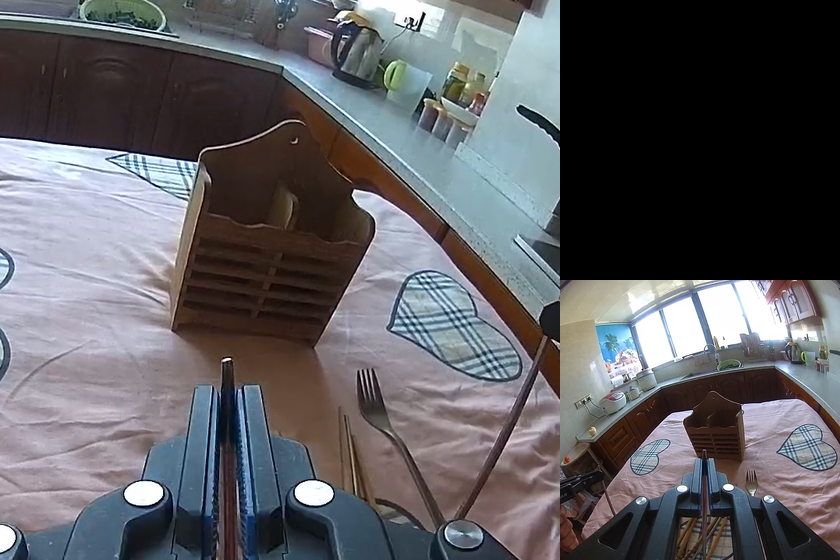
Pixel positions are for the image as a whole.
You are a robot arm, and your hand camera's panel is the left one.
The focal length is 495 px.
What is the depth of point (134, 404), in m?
0.362
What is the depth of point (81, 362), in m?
0.384
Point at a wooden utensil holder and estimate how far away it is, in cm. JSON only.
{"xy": [271, 244], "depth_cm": 39.6}
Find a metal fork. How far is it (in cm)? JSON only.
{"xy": [377, 408], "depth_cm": 42.0}
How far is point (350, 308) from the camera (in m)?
0.543
